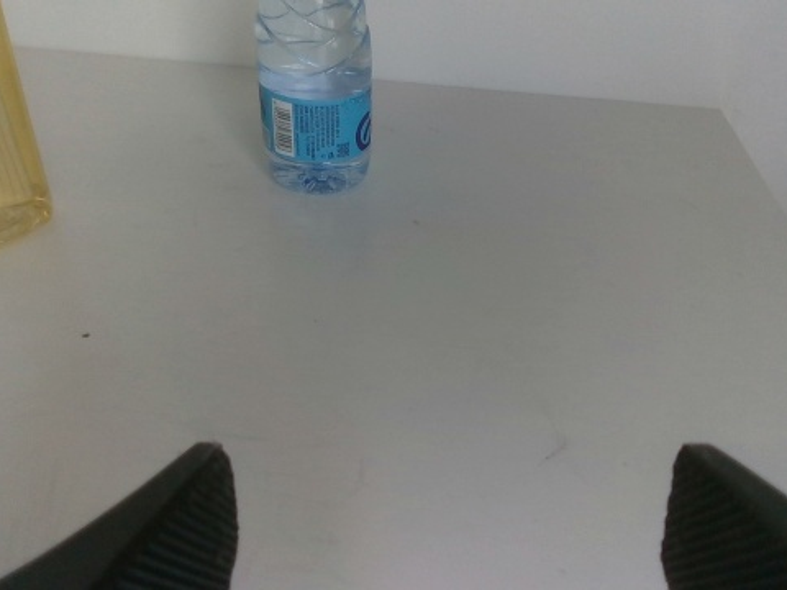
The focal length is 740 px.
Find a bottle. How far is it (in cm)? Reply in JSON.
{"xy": [312, 31], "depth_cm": 40.4}
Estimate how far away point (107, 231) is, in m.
0.413
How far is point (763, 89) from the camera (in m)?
0.607
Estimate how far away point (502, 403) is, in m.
0.320
